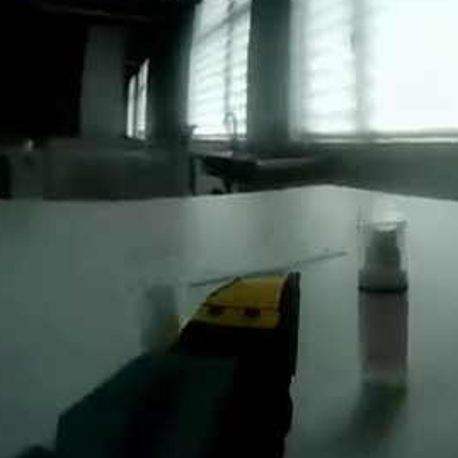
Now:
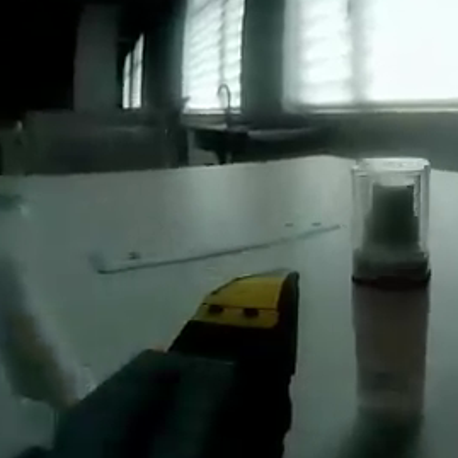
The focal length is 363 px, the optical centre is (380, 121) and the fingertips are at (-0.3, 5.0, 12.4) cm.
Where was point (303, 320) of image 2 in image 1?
[305, 324]
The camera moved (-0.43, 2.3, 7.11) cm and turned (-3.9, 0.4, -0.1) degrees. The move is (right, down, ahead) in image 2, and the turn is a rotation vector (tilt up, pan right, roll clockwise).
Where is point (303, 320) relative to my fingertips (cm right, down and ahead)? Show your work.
In image 1: (305, 324)
Lens distortion: too large to triangulate
Depth ≈ 21.8 cm
Right of the camera ≈ -5.2 cm
Down from the camera ≈ 13.7 cm
Offset = (right, down, depth) - fingertips = (-5.2, 13.7, 21.8) - (-0.3, 5.0, 12.4) = (-4.9, 8.7, 9.4) cm
Between the fingers? no
